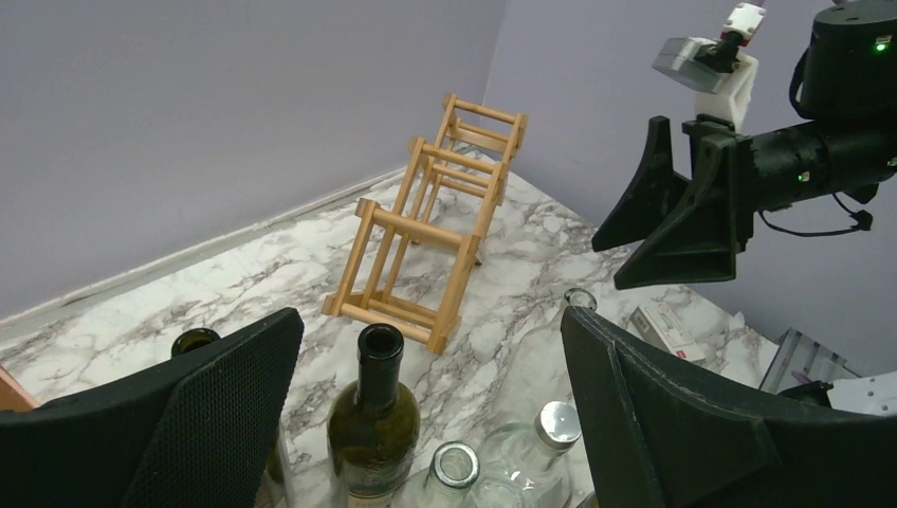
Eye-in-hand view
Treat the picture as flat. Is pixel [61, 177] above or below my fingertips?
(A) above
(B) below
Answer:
A
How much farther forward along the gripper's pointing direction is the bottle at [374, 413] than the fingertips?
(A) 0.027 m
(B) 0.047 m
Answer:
B
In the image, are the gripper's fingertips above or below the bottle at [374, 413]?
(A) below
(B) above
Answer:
B
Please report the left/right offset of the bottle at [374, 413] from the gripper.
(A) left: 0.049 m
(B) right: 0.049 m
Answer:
A
